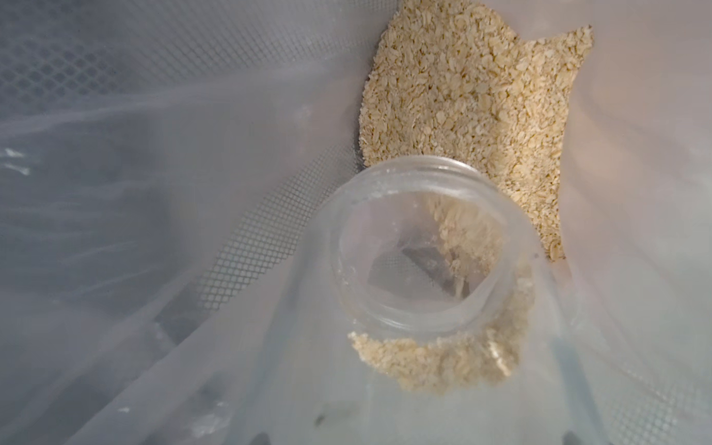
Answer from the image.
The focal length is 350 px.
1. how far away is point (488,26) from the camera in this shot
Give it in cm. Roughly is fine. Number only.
23
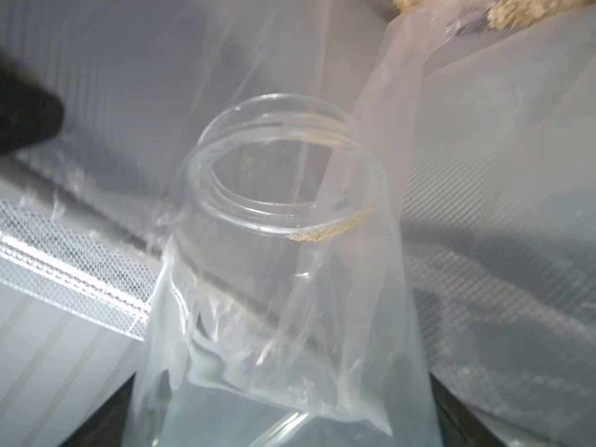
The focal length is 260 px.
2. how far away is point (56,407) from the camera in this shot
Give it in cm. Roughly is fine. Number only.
39
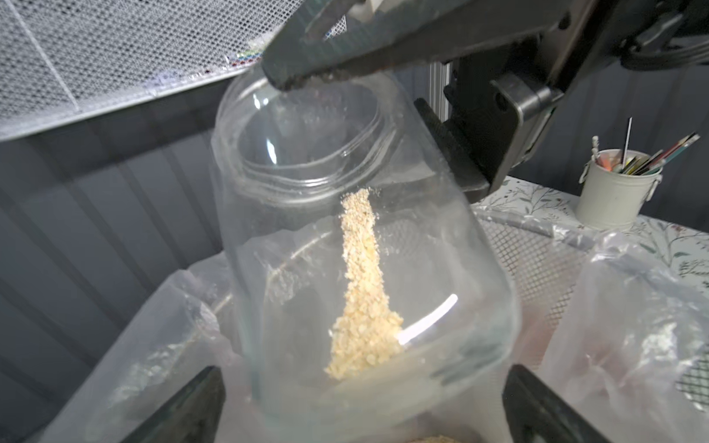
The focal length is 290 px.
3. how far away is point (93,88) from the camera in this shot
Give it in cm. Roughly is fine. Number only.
29
